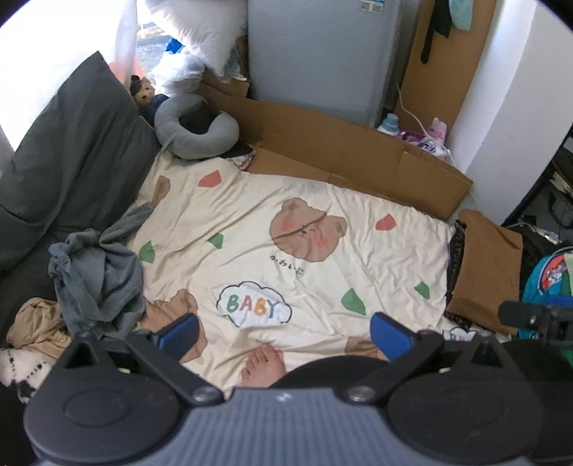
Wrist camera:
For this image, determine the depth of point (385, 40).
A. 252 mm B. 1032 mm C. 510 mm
C.
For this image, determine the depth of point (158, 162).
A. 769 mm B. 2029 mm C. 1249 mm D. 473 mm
A.
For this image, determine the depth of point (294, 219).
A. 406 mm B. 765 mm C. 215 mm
B.
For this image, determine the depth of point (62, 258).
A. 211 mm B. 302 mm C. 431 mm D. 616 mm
C.
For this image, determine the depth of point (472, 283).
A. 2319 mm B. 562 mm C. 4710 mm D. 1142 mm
B.
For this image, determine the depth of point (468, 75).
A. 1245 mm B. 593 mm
B.
